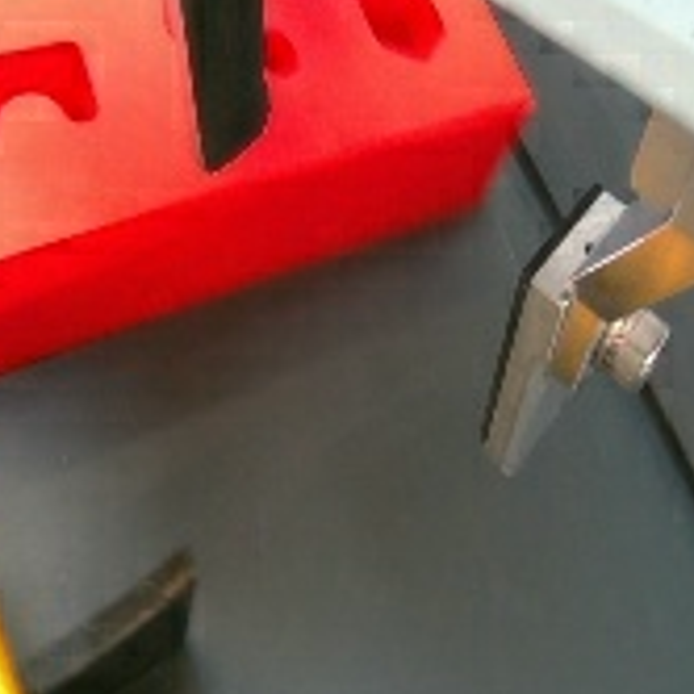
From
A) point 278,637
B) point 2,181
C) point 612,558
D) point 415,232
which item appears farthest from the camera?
point 415,232

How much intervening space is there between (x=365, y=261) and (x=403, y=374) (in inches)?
1.61

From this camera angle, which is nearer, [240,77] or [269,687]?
[240,77]

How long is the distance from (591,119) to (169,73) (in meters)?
0.19

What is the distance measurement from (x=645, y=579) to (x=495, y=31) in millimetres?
176

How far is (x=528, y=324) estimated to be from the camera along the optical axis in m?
0.12

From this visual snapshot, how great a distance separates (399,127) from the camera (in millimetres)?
239

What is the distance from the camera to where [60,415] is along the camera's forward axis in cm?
21.9

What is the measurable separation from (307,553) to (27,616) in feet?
0.30

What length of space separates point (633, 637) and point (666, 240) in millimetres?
184

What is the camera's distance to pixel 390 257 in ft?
0.92

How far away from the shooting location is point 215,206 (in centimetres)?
21.3

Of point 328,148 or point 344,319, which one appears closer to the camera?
point 328,148

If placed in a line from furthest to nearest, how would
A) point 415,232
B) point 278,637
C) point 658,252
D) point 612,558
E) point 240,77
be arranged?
point 415,232, point 612,558, point 278,637, point 240,77, point 658,252

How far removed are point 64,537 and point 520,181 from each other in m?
0.23

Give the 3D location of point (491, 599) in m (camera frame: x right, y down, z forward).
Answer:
(0.053, 0.070, 0.237)

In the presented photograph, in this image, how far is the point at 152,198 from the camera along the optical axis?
200mm

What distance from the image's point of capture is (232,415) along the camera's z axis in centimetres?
23.6

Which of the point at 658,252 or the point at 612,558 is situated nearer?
the point at 658,252

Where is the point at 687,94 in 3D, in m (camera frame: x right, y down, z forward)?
(0.037, -0.021, 0.073)

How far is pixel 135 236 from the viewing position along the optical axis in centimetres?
20.3

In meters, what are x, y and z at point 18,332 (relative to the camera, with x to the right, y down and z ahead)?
(-0.106, -0.004, 0.207)

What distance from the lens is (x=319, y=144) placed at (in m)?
0.23
